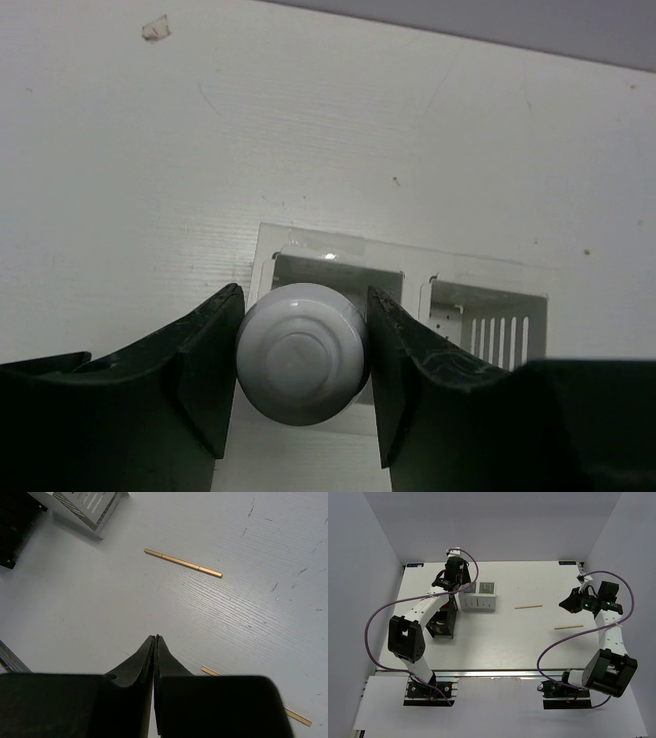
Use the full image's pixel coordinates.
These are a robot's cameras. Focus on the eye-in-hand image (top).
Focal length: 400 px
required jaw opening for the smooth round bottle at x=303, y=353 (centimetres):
4.0
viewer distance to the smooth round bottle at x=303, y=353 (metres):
0.116
